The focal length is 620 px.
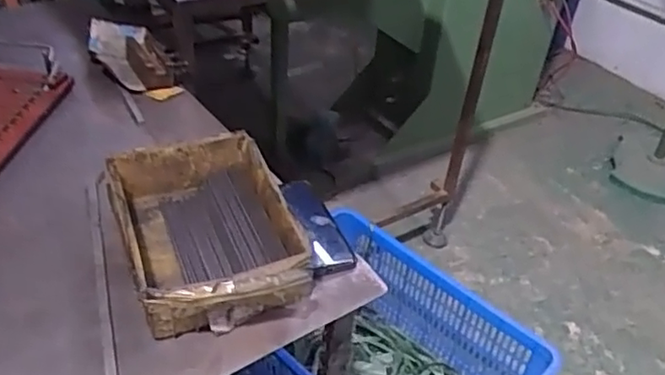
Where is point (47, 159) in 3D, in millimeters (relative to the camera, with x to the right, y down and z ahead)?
(-399, -40, 871)

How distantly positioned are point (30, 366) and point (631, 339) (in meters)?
1.49

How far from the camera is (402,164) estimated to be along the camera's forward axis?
219.0 cm

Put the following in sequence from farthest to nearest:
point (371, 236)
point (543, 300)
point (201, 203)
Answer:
point (543, 300) > point (371, 236) > point (201, 203)

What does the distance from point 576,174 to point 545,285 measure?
1.824ft

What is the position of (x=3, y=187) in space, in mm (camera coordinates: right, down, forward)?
(-426, 1, 807)

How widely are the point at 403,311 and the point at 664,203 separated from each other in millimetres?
1159

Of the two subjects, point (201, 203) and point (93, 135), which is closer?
point (201, 203)

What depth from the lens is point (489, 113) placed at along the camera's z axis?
99.18 inches

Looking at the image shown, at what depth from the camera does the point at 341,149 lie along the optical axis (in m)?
2.23

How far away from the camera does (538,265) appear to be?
1798 mm

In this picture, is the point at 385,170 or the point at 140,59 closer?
the point at 140,59

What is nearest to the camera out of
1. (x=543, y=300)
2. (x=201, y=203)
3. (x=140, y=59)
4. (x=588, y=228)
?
(x=201, y=203)

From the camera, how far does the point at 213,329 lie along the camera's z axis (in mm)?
644

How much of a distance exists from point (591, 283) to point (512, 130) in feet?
2.53

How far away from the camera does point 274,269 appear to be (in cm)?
61.7

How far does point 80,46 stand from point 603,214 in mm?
1635

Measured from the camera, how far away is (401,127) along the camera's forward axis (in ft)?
7.45

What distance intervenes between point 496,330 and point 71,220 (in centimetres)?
86.5

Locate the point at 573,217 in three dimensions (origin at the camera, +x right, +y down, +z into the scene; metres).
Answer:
(0.770, 0.096, 1.989)

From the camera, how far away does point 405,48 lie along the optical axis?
2.11 m

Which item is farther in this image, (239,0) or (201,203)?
(239,0)

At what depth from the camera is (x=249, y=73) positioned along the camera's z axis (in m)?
2.66
